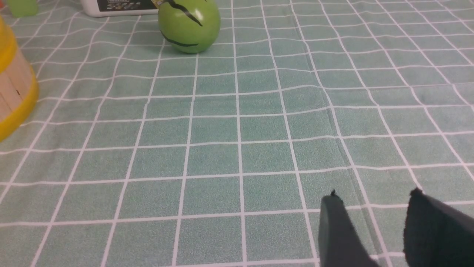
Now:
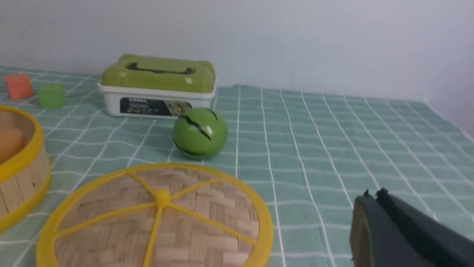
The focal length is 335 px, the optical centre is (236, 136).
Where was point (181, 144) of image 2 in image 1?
[170, 34]
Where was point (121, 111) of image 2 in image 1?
[101, 9]
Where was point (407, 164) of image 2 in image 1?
[424, 34]
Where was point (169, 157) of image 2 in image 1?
[159, 53]
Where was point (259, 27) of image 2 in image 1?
out of view
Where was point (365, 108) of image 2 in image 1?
out of view
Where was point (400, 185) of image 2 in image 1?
[416, 57]
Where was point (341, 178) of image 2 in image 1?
[350, 57]
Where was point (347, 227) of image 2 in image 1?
[359, 107]
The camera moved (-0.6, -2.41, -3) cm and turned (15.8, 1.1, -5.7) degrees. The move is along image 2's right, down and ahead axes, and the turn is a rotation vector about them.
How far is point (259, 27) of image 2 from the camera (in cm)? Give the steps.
Same point in image 1: out of view, so can't triangulate
Depth ≈ 71.7 cm
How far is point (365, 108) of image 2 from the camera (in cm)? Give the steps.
Same point in image 1: out of view, so can't triangulate
Depth ≈ 69.6 cm
